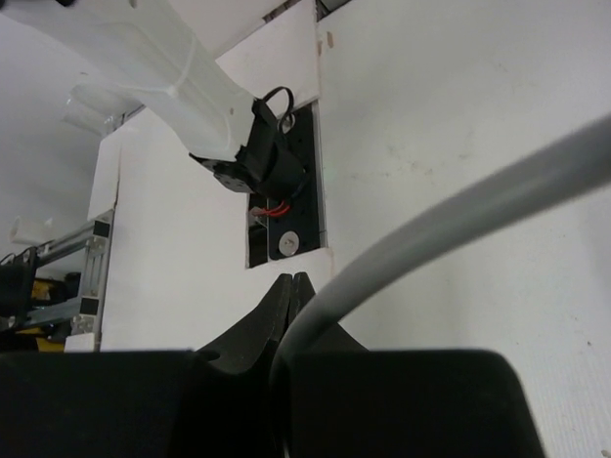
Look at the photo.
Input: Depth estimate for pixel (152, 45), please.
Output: Depth: 23.8 centimetres.
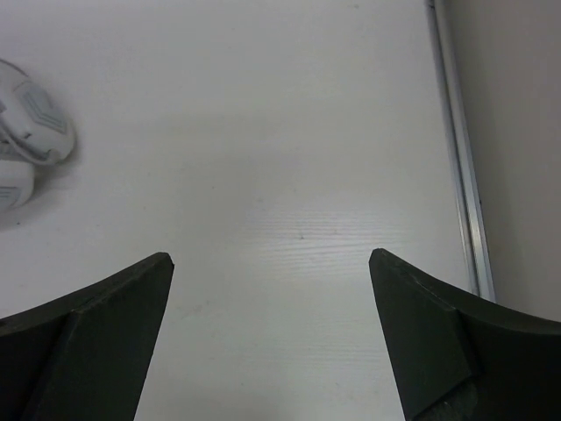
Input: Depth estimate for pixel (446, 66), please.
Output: Depth: 44.9 centimetres.
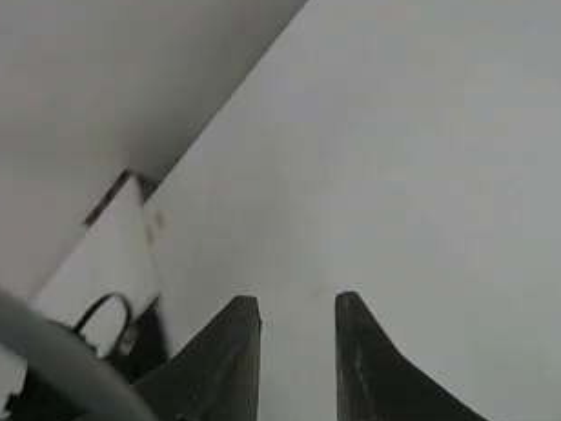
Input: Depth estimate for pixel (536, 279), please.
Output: Depth: 39.7 centimetres.
